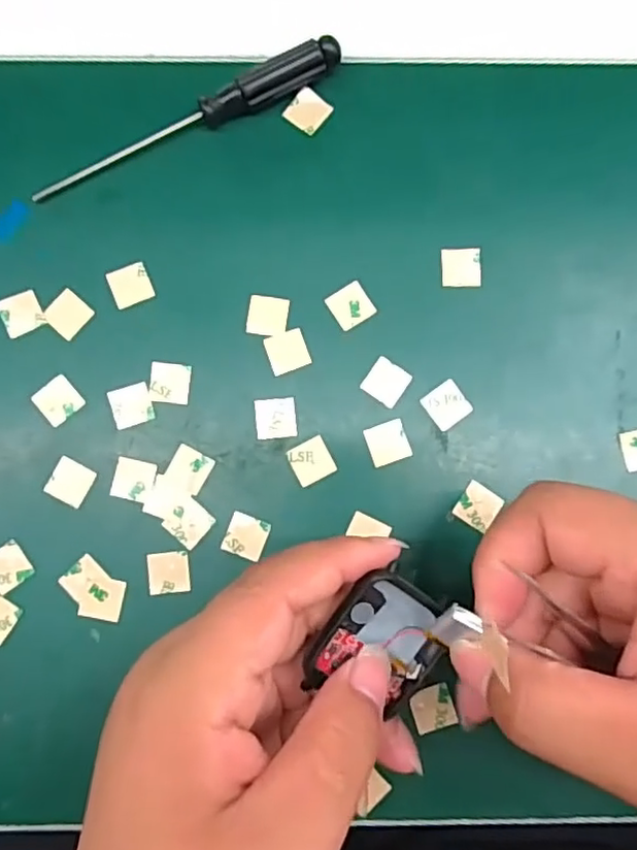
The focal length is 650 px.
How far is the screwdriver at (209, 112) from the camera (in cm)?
25.8
